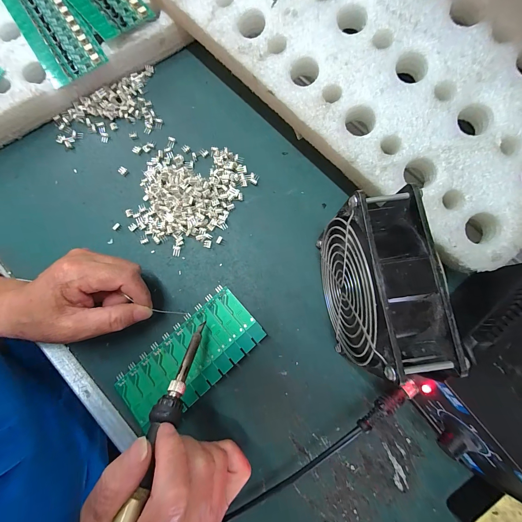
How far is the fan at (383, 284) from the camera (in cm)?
21.2
